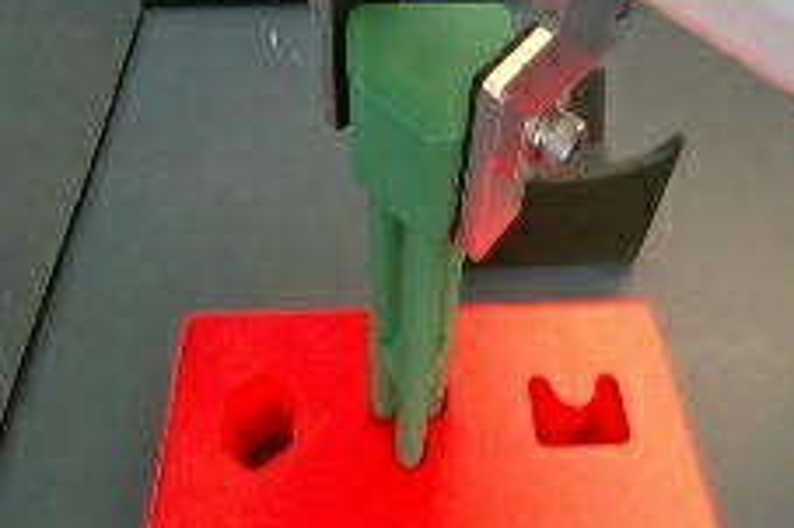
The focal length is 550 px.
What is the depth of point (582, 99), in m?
0.381
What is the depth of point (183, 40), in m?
0.460
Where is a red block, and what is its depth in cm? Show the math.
Pixel: (557, 526)
Edges: (152, 507), (711, 507)
Apparent size = 711 - 152 = 559 px
Real size: about 22.8 cm
Distance = focal length * real size / apparent size = 550 * 22.8 / 559 = 22.4 cm
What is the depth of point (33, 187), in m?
0.336
